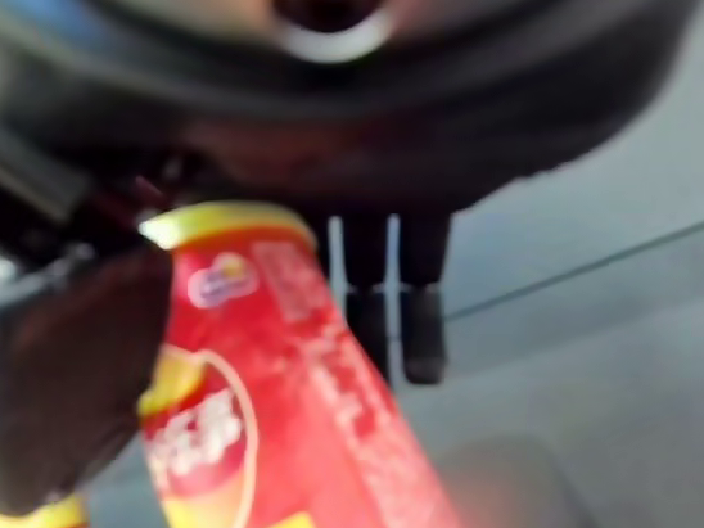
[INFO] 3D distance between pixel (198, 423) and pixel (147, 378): 0.012m
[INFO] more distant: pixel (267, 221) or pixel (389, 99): Pixel (267, 221)
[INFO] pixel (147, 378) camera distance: 0.067m
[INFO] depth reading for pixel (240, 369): 0.067m
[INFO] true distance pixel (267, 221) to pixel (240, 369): 0.030m
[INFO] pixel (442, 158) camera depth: 0.065m
